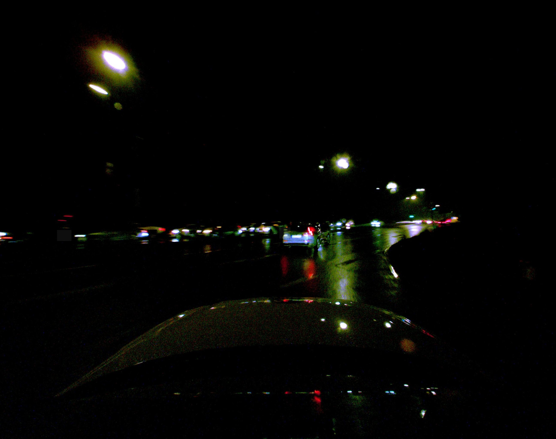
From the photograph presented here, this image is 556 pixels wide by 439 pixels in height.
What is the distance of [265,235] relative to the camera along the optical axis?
1944cm

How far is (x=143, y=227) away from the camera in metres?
19.8

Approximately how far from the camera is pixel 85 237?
54.6 feet

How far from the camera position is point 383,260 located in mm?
7707

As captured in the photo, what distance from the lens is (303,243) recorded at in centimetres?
970

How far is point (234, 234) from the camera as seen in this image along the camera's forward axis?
19584mm

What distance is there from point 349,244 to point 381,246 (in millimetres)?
1829

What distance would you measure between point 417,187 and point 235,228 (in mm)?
16136

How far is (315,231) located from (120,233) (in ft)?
58.1

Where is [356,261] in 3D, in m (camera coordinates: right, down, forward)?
(2.70, 1.55, 7.57)

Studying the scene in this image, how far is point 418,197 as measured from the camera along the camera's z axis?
17.1 m

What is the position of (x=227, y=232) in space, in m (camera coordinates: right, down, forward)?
(-4.95, 1.30, 18.75)

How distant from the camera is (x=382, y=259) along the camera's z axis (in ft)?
25.7

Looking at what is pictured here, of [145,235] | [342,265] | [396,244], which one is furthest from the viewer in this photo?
[145,235]

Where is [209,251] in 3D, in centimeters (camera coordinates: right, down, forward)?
(-361, 164, 1030)

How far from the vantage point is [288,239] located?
10.1 metres

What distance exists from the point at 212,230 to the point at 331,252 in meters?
11.7

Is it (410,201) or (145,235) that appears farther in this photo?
(145,235)

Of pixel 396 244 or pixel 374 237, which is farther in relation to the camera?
pixel 374 237

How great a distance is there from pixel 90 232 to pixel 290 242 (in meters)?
17.4

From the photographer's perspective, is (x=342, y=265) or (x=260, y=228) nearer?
(x=342, y=265)

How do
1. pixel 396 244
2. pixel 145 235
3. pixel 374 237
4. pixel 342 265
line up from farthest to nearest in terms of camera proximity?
pixel 145 235, pixel 374 237, pixel 396 244, pixel 342 265

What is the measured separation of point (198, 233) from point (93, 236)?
820 cm
